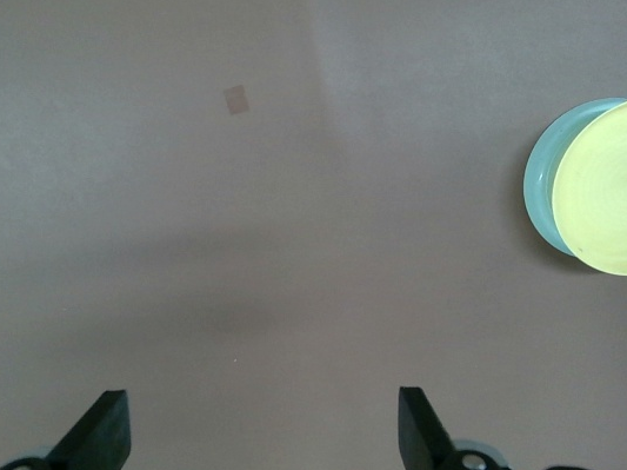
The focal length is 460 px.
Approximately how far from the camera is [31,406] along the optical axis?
1.948 ft

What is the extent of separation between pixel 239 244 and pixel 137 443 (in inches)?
12.12

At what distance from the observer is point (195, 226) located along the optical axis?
543 mm

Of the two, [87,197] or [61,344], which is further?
[61,344]

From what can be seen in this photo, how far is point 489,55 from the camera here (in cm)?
50.0

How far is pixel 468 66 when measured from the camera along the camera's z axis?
0.503 metres

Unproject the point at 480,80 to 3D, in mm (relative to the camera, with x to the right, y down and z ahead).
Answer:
(184, -170, 506)

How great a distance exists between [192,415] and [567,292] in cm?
48.8

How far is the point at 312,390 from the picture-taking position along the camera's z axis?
0.578 m

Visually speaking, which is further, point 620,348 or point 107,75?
point 620,348

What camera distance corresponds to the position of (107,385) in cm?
58.5

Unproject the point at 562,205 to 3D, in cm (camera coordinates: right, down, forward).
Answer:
(26.5, -3.1, 49.3)

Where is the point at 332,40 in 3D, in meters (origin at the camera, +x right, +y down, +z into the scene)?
(0.021, -0.215, 0.500)

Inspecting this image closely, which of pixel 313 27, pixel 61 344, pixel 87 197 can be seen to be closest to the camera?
pixel 313 27

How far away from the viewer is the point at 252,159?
0.526 meters

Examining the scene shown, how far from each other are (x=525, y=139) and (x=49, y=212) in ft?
1.863

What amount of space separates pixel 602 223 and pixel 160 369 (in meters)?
0.551

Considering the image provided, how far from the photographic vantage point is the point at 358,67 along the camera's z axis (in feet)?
1.657

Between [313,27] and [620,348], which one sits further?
[620,348]

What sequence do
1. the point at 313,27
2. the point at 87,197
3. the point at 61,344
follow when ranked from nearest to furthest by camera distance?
the point at 313,27 < the point at 87,197 < the point at 61,344

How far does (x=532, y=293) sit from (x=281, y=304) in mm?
298

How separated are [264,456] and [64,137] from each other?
0.473 m

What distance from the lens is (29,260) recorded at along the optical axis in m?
0.556
